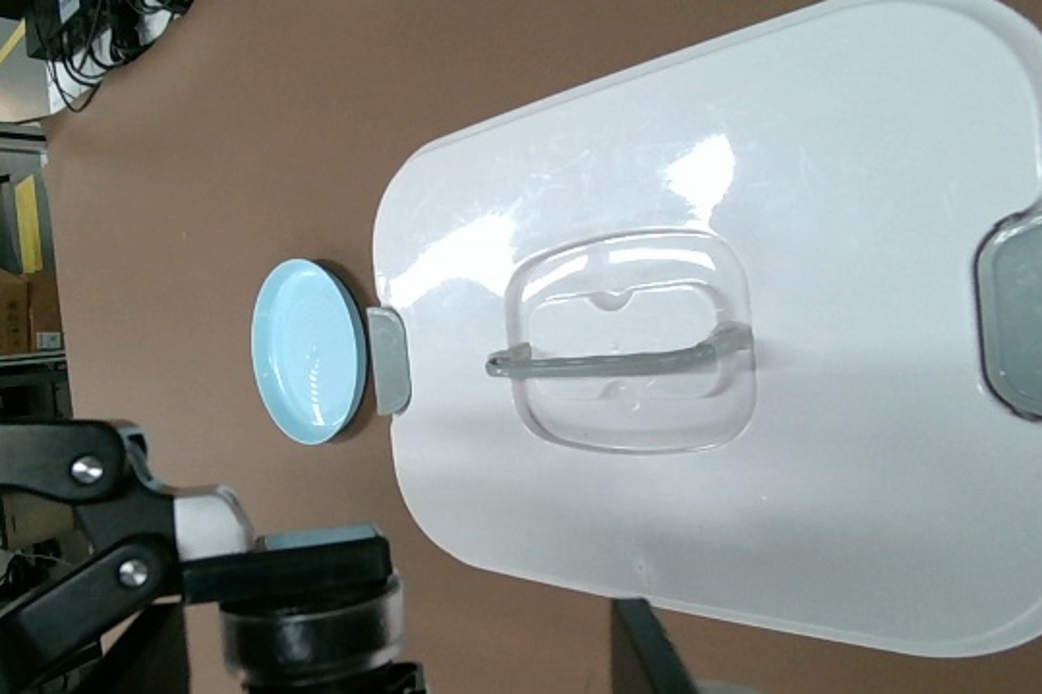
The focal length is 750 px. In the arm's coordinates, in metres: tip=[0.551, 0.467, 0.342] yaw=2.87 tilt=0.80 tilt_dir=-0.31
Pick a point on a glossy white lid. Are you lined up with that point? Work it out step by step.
Glossy white lid: pixel (733, 321)
Spot straight below the gripper: (761, 459)
Gap right in the picture ≈ -0.012 m
Gap up in the picture ≈ 0.054 m
Picture right, in the arm's axes = (cos(yaw), sin(yaw)) = (cos(2.87), sin(2.87)) = (-0.963, 0.268)
Picture up, in the arm's axes = (-sin(yaw), cos(yaw)) = (-0.268, -0.963)
Move = gap right × picture right + gap up × picture up = -0.012 × (-0.963, 0.268) + 0.054 × (-0.268, -0.963) = (-0.003, -0.055) m
Goal = tip + move = (0.551, 0.467) + (-0.003, -0.055) = (0.548, 0.412) m
Length of the move = √((-0.003)² + (-0.055)²) = 0.055 m
Lined up (within 0.02 m)? 0.055 ≥ 0.02, so no
